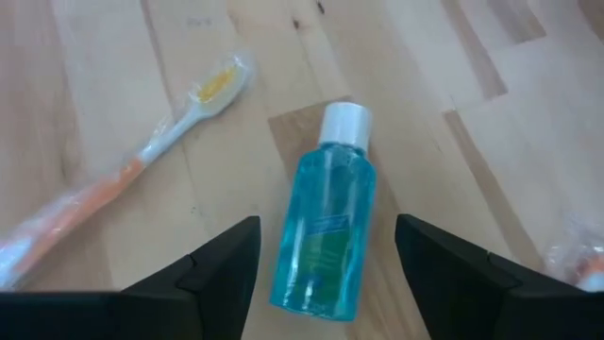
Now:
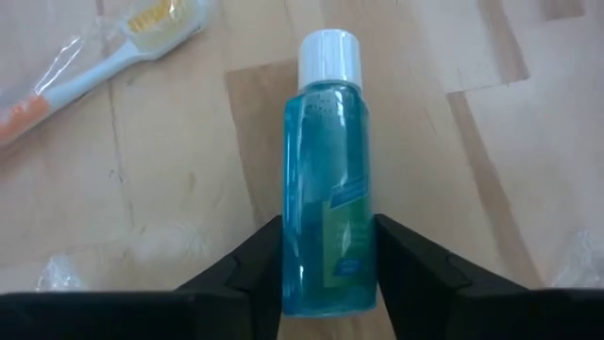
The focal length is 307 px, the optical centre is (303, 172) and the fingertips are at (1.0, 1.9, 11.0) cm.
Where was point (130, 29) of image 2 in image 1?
[198, 99]
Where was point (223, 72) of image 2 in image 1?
[266, 118]
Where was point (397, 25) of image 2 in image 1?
[396, 65]
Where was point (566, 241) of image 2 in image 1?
[556, 220]
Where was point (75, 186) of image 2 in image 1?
[167, 222]
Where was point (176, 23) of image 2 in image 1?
[228, 88]
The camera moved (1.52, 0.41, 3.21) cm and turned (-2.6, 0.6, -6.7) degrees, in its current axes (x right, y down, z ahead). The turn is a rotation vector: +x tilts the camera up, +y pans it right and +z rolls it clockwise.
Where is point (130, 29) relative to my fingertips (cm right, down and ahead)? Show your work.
In image 1: (198, 99)
Lens distortion: small
With the camera's turn undone = (198, 99) rotated by (2.6, -0.6, 6.7) degrees = (203, 72)
Shift in x = 203 - 130 = 73 px
Pixels from centre = 203 - 303 = -100 px
Depth = (focal length * move right - pixels from centre * move ahead) / shift = (307 * 1.52 - (-100) * 3.21) / 73 = (466.64 - (-321)) / 73 = 787.64 / 73 = 10.8 cm
Right of the camera = (x - centre x) * depth / focal length = (130 - 303) * 10.8 / 307 = -6.1 cm
Down from the camera = (y - centre y) * depth / focal length = (29 - 172) * 10.8 / 307 = -5.0 cm
Offset = (right, down, depth) - fingertips = (-6.1, -5.0, 10.8) - (1.0, 1.9, 11.0) = (-7.1, -6.9, -0.2) cm
Between the fingers? no
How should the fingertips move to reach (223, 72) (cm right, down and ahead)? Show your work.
In image 1: (266, 118)
Lens distortion: small
With the camera's turn undone = (266, 118) rotated by (2.6, -0.6, 6.7) degrees = (270, 99)
Shift in x = 270 - 223 = 47 px
Pixels from centre = 270 - 303 = -33 px
Depth = (focal length * move right - pixels from centre * move ahead) / shift = (307 * 1.52 - (-33) * 3.21) / 47 = (466.64 - (-105.93)) / 47 = 572.57 / 47 = 12.2 cm
Right of the camera = (x - centre x) * depth / focal length = (223 - 303) * 12.2 / 307 = -3.2 cm
Down from the camera = (y - centre y) * depth / focal length = (72 - 172) * 12.2 / 307 = -4.0 cm
Offset = (right, down, depth) - fingertips = (-3.2, -4.0, 12.2) - (1.0, 1.9, 11.0) = (-4.2, -5.9, 1.2) cm
Between the fingers? no
